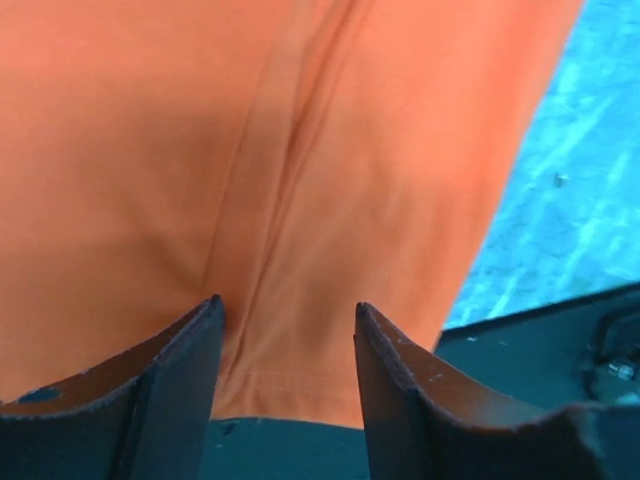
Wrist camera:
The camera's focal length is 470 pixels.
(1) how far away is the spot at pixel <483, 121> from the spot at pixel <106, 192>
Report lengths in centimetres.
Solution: approximately 14.7 centimetres
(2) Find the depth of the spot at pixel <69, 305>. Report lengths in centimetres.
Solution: approximately 14.2 centimetres
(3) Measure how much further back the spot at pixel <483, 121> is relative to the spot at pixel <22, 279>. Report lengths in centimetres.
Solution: approximately 6.4 centimetres
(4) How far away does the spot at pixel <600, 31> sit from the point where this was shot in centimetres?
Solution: approximately 22.8 centimetres
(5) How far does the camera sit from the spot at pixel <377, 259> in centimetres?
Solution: approximately 18.7 centimetres
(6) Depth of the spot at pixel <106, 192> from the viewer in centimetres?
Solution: approximately 13.8 centimetres
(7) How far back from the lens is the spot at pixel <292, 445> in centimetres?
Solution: approximately 20.1 centimetres
